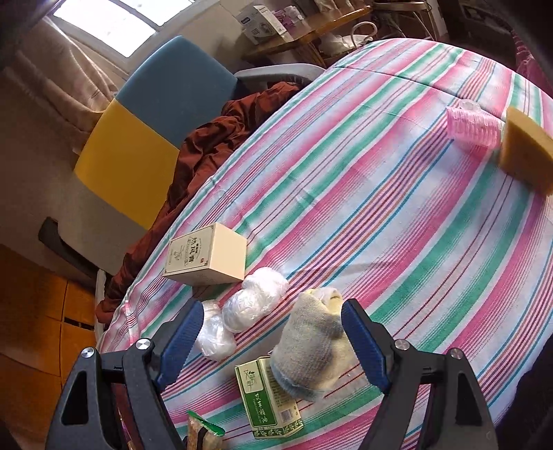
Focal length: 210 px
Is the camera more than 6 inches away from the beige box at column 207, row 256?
Yes
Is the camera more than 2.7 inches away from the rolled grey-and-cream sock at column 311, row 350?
Yes
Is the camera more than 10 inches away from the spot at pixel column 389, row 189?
No
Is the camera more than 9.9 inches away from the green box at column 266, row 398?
No
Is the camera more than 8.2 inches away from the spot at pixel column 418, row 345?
No
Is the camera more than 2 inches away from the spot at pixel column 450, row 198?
Yes
